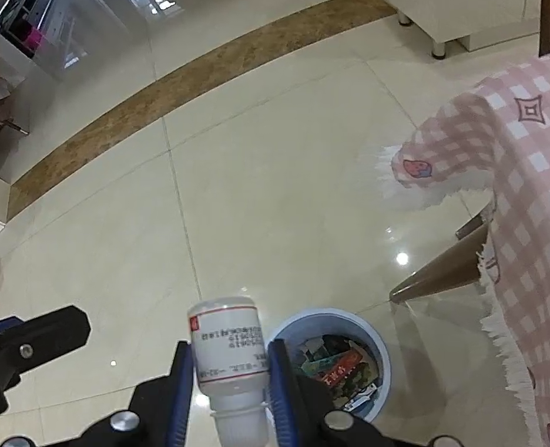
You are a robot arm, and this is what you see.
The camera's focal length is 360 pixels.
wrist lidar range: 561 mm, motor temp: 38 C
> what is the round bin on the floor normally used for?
It's normally used for collecting trash.
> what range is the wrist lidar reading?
The wrist lidar reads 561 mm.
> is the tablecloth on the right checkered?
Yes, it's checkered.
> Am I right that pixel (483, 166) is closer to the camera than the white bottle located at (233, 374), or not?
no
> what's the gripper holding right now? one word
Bottle
